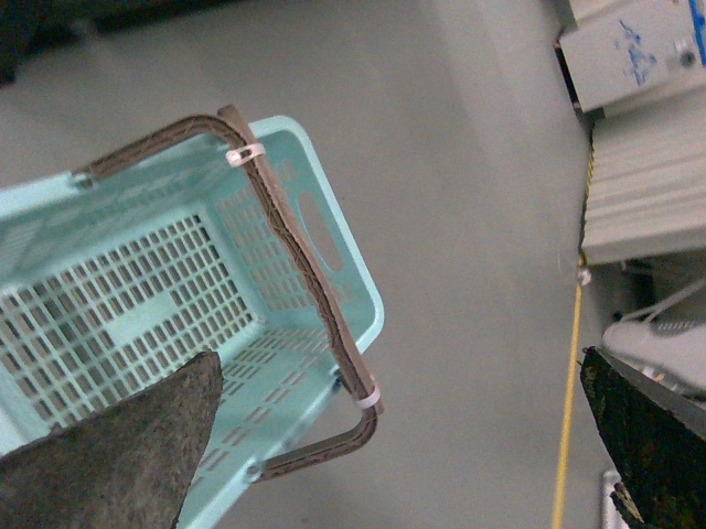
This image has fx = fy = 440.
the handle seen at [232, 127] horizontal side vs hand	left
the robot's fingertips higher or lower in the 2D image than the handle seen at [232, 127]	lower
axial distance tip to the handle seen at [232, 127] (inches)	9
